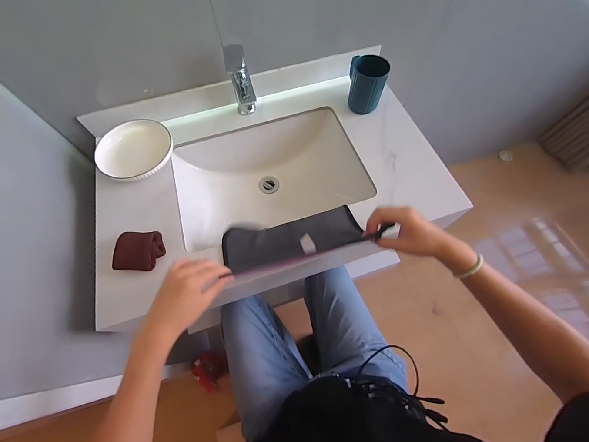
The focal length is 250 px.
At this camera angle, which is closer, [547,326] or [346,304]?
[547,326]

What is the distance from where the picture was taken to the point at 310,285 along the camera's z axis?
0.784 m

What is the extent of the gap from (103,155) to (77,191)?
11.6 centimetres

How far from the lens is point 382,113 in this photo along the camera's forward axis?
26.42 inches

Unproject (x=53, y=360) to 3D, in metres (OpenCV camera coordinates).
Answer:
(-0.458, 0.266, 0.481)

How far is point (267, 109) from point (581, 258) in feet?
8.245

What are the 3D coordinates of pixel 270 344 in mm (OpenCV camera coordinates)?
(-67, 342, 702)

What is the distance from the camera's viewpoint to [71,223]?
58.7 centimetres

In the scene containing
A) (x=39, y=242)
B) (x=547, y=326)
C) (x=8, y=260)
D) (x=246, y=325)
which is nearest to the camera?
(x=547, y=326)

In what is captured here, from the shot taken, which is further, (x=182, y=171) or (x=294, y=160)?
(x=294, y=160)

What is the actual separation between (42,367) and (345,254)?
2.446 ft

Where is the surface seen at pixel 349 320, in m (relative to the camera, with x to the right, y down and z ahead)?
(0.146, 0.266, 0.678)

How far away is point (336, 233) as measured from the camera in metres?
0.518

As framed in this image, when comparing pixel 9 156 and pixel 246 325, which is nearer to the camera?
pixel 9 156

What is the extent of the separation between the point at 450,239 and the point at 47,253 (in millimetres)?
762

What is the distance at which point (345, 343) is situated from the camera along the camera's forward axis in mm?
653

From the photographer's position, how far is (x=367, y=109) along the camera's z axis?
0.654 meters

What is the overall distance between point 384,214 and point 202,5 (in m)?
0.530

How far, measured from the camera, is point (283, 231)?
53.4 centimetres

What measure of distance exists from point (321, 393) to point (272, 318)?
292 millimetres

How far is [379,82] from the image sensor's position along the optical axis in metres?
0.598

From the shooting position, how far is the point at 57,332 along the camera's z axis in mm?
503

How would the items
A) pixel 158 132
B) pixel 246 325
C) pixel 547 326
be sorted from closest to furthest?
1. pixel 547 326
2. pixel 158 132
3. pixel 246 325
